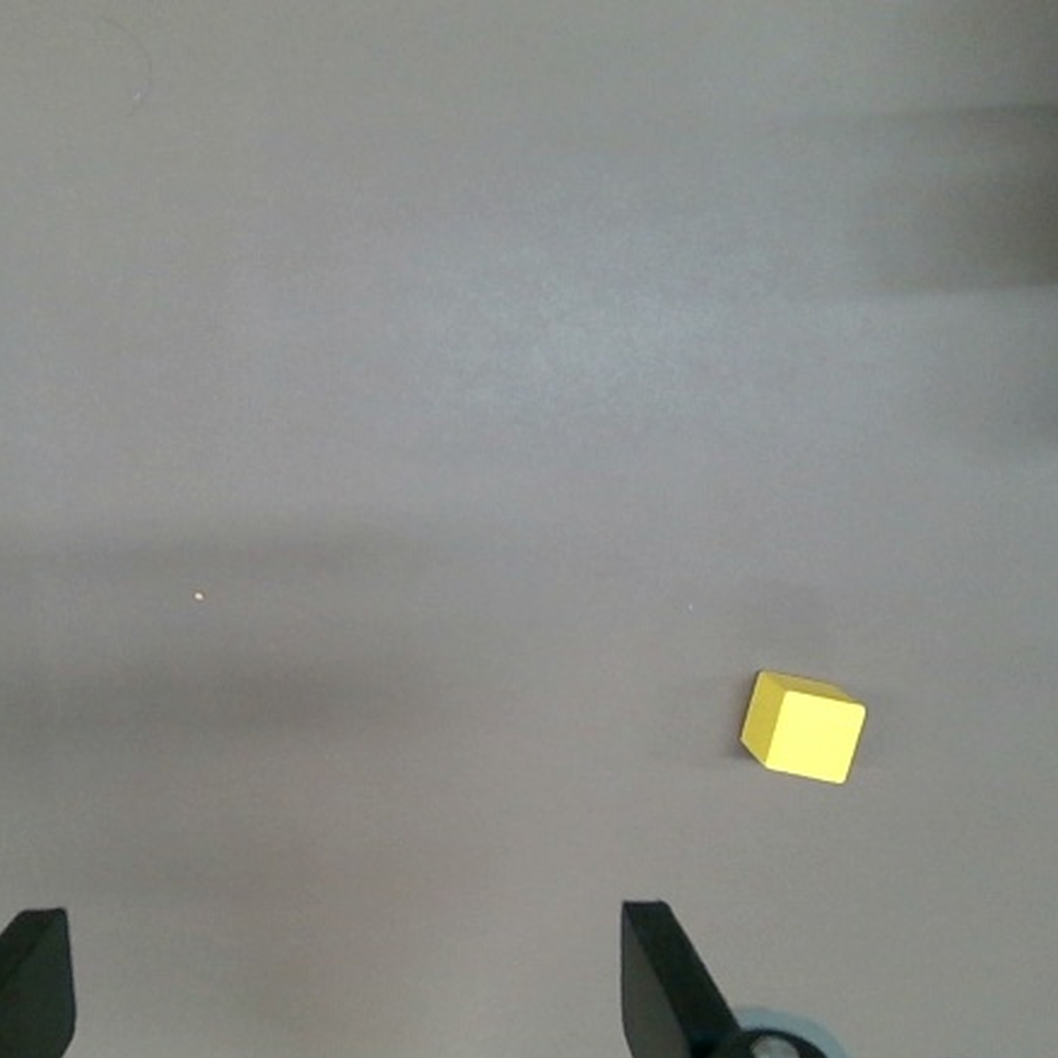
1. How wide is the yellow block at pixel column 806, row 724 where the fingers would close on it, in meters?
It measures about 0.068 m.
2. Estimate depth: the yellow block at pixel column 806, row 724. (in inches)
It's about 21.8 in away.
